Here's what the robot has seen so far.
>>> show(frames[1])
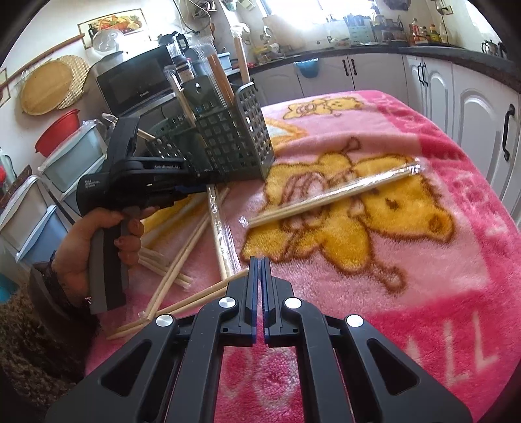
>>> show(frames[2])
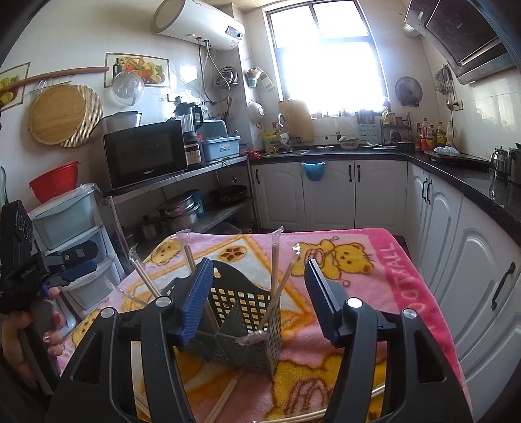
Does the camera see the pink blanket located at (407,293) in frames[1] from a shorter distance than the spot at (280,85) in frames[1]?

yes

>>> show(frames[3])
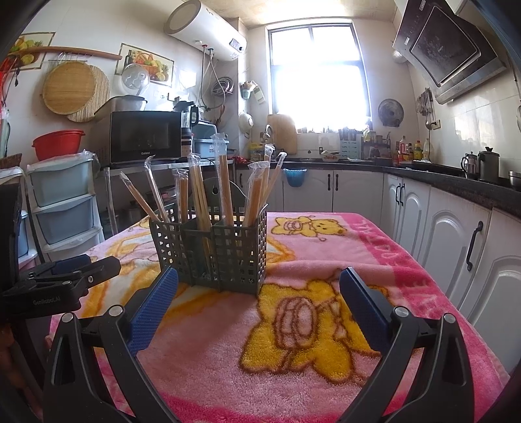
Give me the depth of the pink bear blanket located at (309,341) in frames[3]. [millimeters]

182

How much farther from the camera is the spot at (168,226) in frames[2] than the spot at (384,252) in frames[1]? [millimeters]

954

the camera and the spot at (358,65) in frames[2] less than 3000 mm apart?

yes

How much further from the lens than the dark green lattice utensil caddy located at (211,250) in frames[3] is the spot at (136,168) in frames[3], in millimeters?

546

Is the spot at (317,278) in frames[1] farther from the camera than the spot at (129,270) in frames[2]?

no

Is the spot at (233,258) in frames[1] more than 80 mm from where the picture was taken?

yes

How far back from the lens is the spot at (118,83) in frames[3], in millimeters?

881

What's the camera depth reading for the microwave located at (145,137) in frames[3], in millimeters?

817

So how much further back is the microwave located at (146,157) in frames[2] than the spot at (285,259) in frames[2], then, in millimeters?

266

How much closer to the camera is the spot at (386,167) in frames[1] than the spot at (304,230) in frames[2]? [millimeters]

1475

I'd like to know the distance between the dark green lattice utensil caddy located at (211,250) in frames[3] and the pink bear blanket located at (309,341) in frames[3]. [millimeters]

173

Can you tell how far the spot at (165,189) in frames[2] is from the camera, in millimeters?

1338

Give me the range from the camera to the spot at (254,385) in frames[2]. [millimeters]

209

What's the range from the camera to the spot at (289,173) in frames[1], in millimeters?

255

